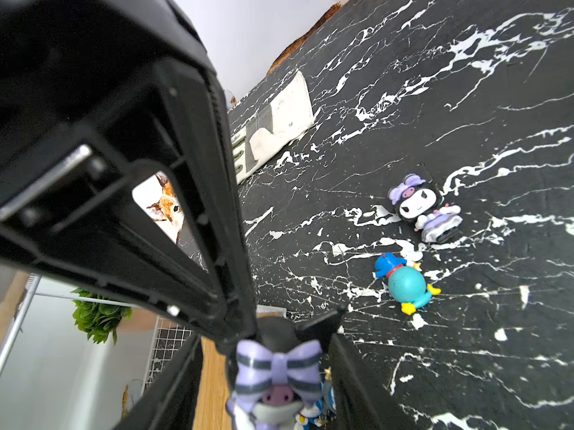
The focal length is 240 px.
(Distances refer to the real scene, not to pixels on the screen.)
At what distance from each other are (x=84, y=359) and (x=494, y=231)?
25.12 inches

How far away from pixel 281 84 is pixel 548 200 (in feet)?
1.452

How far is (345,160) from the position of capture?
32.4 cm

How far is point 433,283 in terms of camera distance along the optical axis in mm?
219

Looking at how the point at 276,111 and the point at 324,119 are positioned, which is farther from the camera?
the point at 276,111

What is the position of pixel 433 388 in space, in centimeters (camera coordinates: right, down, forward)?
(11.0, 12.4, 19.7)

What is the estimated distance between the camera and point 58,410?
392 millimetres

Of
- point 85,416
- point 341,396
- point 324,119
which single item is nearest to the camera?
point 341,396

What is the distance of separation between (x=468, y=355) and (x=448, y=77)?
0.819ft

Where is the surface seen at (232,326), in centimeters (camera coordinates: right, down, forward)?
(-1.8, 3.3, 7.7)

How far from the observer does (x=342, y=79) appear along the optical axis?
0.379 meters

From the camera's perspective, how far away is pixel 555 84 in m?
0.210

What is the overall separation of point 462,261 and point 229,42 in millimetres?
597

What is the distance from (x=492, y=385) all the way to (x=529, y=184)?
13.9cm

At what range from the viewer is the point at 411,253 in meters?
0.237

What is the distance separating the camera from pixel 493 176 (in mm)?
216

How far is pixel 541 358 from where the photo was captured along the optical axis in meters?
0.170

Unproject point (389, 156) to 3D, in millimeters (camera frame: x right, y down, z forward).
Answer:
(114, -62, 284)

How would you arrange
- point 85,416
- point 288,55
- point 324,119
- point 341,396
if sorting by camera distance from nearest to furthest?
point 341,396 → point 324,119 → point 85,416 → point 288,55

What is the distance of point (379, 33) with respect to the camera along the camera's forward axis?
0.359m

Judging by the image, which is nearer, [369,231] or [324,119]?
[369,231]

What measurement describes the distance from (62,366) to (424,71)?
2.312ft

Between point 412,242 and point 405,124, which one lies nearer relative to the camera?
point 412,242
